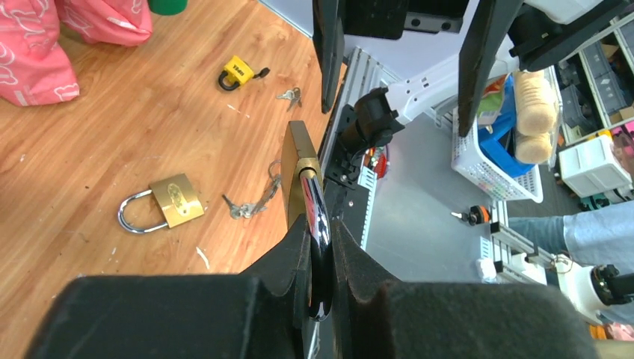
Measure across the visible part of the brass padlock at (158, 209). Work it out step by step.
Physical size ≈ 6.0 cm
Edges: (149, 185), (165, 226)
Size in the image = sqrt((165 - 149)^2 + (226 - 185)^2) = 44 px
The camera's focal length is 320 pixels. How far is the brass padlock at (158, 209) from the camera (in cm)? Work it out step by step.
Depth = focal length * physical size / size in the image = 320 * 6.0 / 44 = 43.6 cm
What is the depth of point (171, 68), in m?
0.529
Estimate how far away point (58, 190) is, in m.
0.387
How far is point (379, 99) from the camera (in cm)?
55.4
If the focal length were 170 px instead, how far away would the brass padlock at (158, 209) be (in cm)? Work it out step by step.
Depth = focal length * physical size / size in the image = 170 * 6.0 / 44 = 23.2 cm
